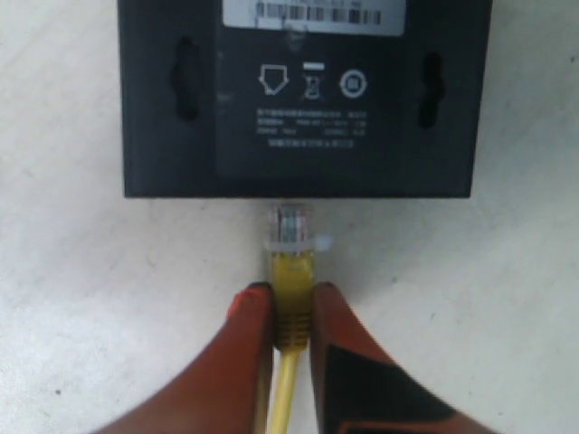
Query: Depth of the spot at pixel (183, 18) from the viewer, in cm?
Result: 9.2 cm
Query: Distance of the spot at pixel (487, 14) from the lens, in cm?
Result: 10.2 cm
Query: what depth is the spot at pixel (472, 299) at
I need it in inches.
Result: 5.8 in
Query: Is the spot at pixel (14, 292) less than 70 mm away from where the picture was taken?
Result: no
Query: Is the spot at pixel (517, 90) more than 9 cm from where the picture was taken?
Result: yes
